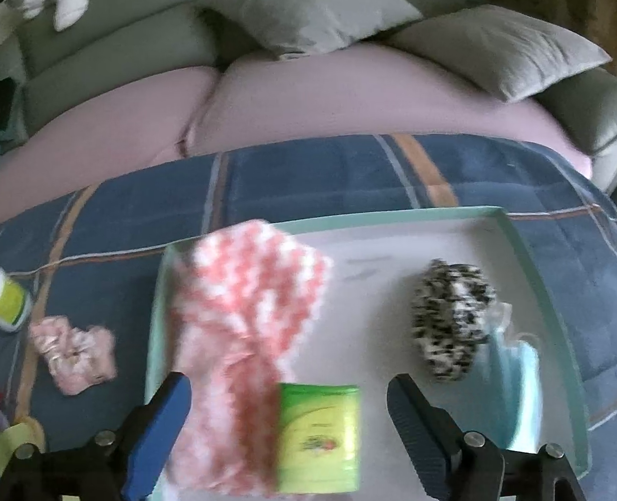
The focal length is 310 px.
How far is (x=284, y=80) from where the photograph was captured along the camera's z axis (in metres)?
0.49

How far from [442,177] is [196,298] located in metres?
0.27

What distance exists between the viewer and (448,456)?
0.06 m

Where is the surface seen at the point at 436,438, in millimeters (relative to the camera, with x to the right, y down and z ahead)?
(37, 50, 67)

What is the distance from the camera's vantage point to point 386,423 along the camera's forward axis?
0.16 metres

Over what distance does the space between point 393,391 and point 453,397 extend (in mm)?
105

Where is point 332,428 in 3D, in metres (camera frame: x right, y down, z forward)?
(0.014, 0.093, 0.142)

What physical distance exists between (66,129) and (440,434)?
0.89 meters

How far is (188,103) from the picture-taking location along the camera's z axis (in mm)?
555

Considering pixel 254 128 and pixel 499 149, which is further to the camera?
pixel 254 128

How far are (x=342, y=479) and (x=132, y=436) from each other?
117 millimetres

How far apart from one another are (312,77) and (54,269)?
19.30 inches

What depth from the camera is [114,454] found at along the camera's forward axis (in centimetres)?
5.4

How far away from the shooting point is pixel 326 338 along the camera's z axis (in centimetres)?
20.1

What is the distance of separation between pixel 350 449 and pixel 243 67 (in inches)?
28.17

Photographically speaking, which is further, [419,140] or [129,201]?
[419,140]

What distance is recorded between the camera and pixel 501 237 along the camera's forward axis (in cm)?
23.4

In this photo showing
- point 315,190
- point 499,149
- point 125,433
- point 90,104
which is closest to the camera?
point 125,433

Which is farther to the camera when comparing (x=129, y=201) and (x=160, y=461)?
(x=129, y=201)

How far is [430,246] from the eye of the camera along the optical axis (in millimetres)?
241

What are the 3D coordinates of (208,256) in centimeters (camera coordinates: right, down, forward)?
(-6.6, 0.3, 19.5)

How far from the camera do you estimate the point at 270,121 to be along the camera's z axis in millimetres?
409

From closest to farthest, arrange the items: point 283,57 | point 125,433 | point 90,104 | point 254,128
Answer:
point 125,433 → point 254,128 → point 283,57 → point 90,104
